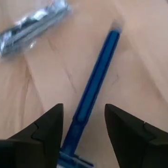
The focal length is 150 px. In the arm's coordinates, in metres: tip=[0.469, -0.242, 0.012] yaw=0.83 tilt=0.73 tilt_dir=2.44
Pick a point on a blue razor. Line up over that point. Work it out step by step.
Blue razor: at (94, 88)
Going straight down, the gripper lands at: (85, 112)
Gap right in the picture ≈ 0.008 m
Gap up in the picture ≈ 0.017 m
Picture right, in the arm's axes = (cos(yaw), sin(yaw)) = (cos(0.83), sin(0.83)) = (0.675, 0.738)
Picture up, in the arm's axes = (-sin(yaw), cos(yaw)) = (-0.738, 0.675)
Move = gap right · picture right + gap up · picture up = 0.008 · (0.675, 0.738) + 0.017 · (-0.738, 0.675) = (-0.007, 0.017) m
New position = tip + move = (0.469, -0.242) + (-0.007, 0.017) = (0.462, -0.225) m
Distance to move = √((-0.007)² + 0.017²) = 0.018 m
Lined up already (within 0.02 m)? 0.018 < 0.02, so yes
